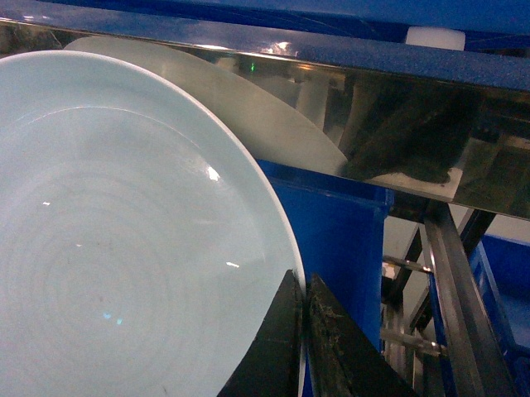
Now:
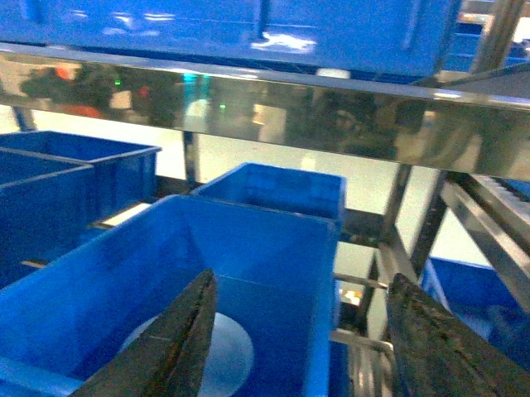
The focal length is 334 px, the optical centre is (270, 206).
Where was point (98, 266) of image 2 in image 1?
hidden
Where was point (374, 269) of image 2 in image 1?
[416, 244]
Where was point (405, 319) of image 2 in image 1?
on the gripper
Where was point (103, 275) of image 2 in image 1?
hidden
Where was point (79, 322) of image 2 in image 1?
hidden
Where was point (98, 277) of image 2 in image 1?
hidden
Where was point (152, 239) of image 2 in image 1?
hidden
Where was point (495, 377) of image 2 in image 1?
on the gripper
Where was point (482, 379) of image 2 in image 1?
on the gripper
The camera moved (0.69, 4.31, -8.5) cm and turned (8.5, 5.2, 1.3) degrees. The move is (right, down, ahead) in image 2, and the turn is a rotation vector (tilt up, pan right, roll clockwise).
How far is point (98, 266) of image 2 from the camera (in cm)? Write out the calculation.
In image 1: hidden, so can't triangulate
Depth by eye ≈ 45.0 cm
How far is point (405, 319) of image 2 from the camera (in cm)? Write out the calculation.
In image 1: it moves with the camera, so can't triangulate
Depth by eye ≈ 8.7 cm
